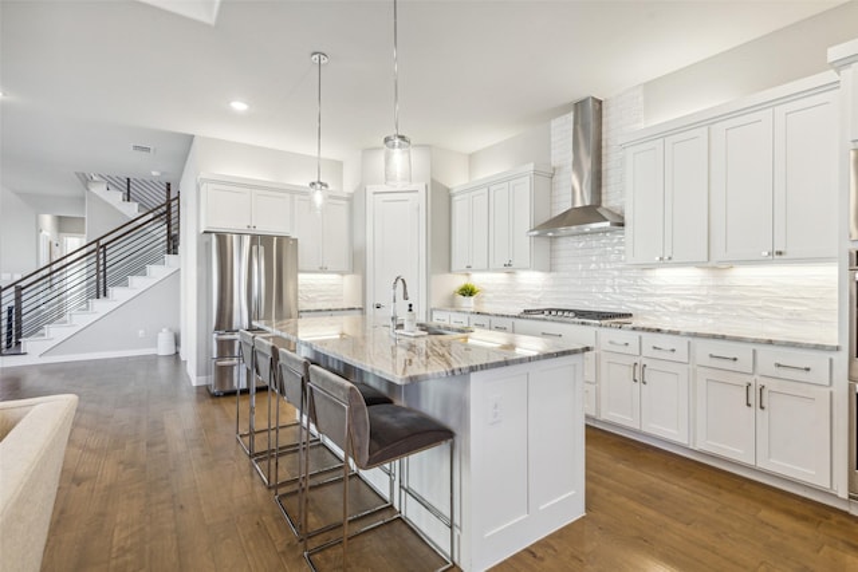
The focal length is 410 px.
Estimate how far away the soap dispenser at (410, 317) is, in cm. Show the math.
Edges: (410, 302), (410, 332)
Physical size ~ 19.6 cm
Size in pixels = 332 - 302 = 30 px
Depth = focal length * physical size / size in pixels = 410 * 19.6 / 30 = 267.9 cm
